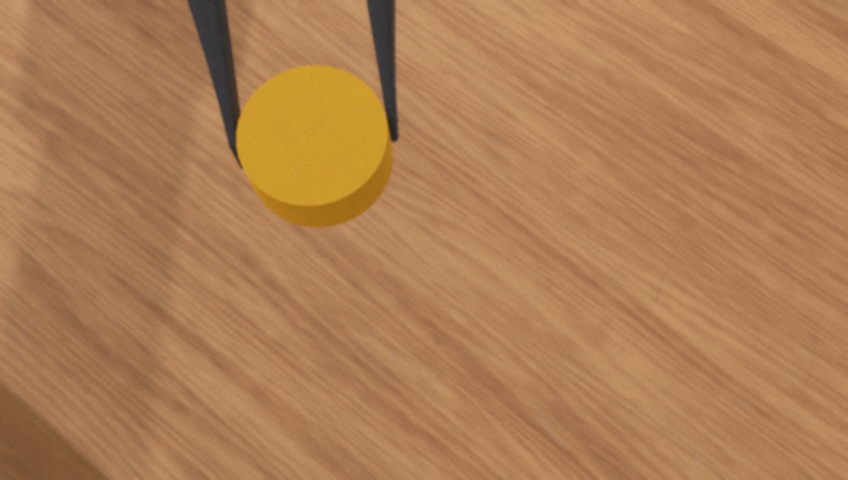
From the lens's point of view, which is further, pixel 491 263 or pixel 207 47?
pixel 491 263

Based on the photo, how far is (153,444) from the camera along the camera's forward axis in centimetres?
56.3

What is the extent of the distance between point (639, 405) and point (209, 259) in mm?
220

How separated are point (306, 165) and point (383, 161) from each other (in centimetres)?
2.3

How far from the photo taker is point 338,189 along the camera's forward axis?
0.361 metres

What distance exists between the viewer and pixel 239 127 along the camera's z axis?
37.0 centimetres

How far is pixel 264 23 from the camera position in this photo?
0.654m

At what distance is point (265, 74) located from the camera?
25.24 inches

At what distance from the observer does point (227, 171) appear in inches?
24.35

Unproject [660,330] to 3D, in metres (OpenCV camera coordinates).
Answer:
(0.113, 0.043, 0.583)

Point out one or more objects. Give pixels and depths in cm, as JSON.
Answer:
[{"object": "cylinder", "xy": [315, 145], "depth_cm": 36.6}]

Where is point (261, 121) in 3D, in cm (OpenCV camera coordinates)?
(-4.9, -3.6, 37.0)

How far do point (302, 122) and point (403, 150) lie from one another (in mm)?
255

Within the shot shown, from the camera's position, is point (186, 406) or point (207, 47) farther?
point (186, 406)

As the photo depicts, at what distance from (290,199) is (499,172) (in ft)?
0.880

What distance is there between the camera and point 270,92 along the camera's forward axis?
37.3 cm

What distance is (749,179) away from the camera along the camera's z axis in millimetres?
614

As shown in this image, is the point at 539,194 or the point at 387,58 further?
the point at 539,194
